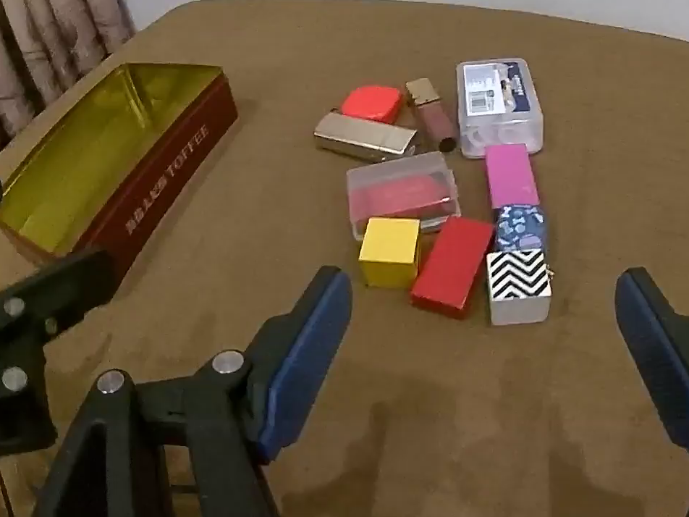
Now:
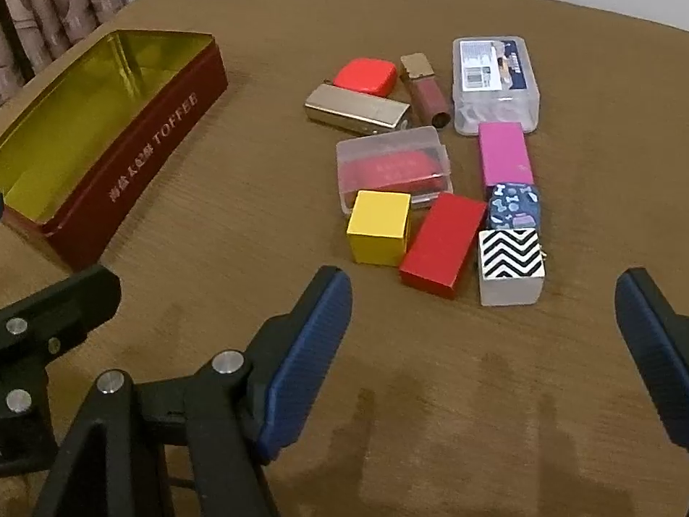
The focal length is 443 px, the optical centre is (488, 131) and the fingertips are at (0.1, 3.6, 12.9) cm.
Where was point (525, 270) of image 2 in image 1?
[532, 290]
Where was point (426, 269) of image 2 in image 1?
[436, 292]
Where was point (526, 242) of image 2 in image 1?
[532, 262]
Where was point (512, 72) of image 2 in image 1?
[515, 95]
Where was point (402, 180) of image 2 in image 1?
[411, 206]
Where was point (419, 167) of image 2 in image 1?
[427, 192]
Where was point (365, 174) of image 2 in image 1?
[374, 201]
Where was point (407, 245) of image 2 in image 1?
[418, 269]
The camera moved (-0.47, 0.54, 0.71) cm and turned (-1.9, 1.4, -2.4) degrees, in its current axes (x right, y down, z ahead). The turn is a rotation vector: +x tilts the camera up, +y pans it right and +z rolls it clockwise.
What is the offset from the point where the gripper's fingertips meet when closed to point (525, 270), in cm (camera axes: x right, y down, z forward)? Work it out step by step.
In image 1: (532, 290)
Lens distortion: small
Without the rotation = (532, 290) rotated by (1.9, -1.4, 2.4) degrees = (514, 275)
Parallax in x = 514 - 525 = -11 px
Pixels from centre = 514 - 488 = 26 px
Depth = (focal length × move right - pixels from centre × move ahead) / parallax = (443 × (-0.47) - 26 × 0.71) / (-11) = (-208.21 - 18.46) / (-11) = -226.67 / (-11) = 20.6 cm
Right of the camera ≈ 1.8 cm
Down from the camera ≈ 6.7 cm
Offset = (right, down, depth) - fingertips = (1.8, 6.7, 20.6) - (0.1, 3.6, 12.9) = (1.7, 3.1, 7.7) cm
Would the fingertips close on that exact spot? no
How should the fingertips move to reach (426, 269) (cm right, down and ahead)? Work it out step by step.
In image 1: (436, 292)
Lens distortion: small
Without the rotation = (436, 292) rotated by (1.9, -1.4, 2.4) degrees = (419, 274)
Parallax in x = 419 - 426 = -7 px, too small to triangulate
Estimated depth ≈ 21.0 cm
Right of the camera ≈ -3.1 cm
Down from the camera ≈ 6.8 cm
Offset = (right, down, depth) - fingertips = (-3.1, 6.8, 21.0) - (0.1, 3.6, 12.9) = (-3.2, 3.2, 8.1) cm
Would the fingertips close on that exact spot? no
